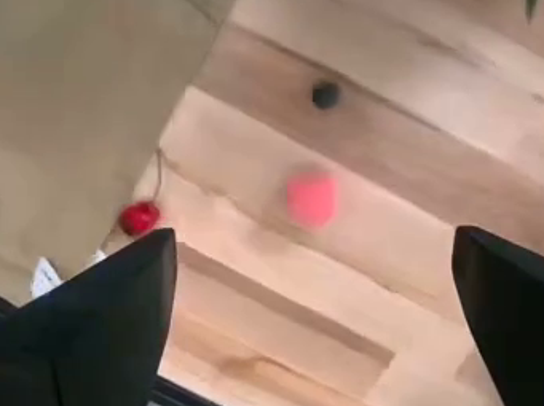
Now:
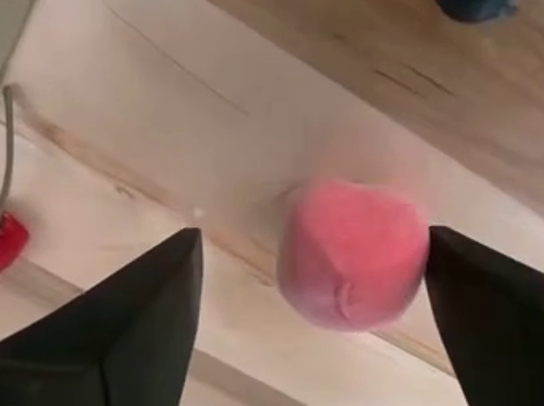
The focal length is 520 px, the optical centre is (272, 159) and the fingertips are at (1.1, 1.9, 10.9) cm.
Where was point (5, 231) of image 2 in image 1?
[155, 210]
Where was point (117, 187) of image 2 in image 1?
[201, 189]
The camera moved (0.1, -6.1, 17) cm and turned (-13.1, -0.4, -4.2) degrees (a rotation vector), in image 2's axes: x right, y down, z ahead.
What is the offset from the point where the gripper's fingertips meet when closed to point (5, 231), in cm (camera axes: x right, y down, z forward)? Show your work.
Same point in image 1: (155, 210)
Lens distortion: small
With the camera's turn undone = (155, 210) rotated by (13.1, 0.4, 4.2) degrees = (159, 82)
Parallax in x = 159 - 5 = 154 px
Pixels from centre = 159 - 272 = -113 px
Depth = (focal length * move right - pixels from centre * move ahead) / parallax = (520 * 0.1 - (-113) * 17) / 154 = (52 - (-1921)) / 154 = 1973 / 154 = 12.8 cm
Right of the camera = (x - centre x) * depth / focal length = (5 - 272) * 12.8 / 520 = -6.6 cm
Down from the camera = (y - centre y) * depth / focal length = (231 - 159) * 12.8 / 520 = 1.8 cm
From the fingertips = (right, down, depth) - fingertips = (-6.6, 1.8, 12.8) - (1.1, 1.9, 10.9) = (-7.7, -0.1, 1.9) cm
Is that point where the fingertips would close? no
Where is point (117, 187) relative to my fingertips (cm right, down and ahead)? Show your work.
Same point in image 1: (201, 189)
Lens distortion: small
With the camera's turn undone = (201, 189) rotated by (13.1, 0.4, 4.2) degrees = (206, 64)
Parallax in y = 64 - 187 = -123 px
Pixels from centre = 64 - 159 = -95 px
Depth = (focal length * move down - pixels from centre * move ahead) / parallax = (520 * (-6.1) - (-95) * 17) / (-123) = (-3172 - (-1615)) / (-123) = -1557 / (-123) = 12.7 cm
Right of the camera = (x - centre x) * depth / focal length = (117 - 272) * 12.7 / 520 = -3.8 cm
Down from the camera = (y - centre y) * depth / focal length = (187 - 159) * 12.7 / 520 = 0.7 cm
From the fingertips = (right, down, depth) - fingertips = (-3.8, 0.7, 12.7) - (1.1, 1.9, 10.9) = (-4.9, -1.2, 1.8) cm
Is that point where the fingertips would close? no
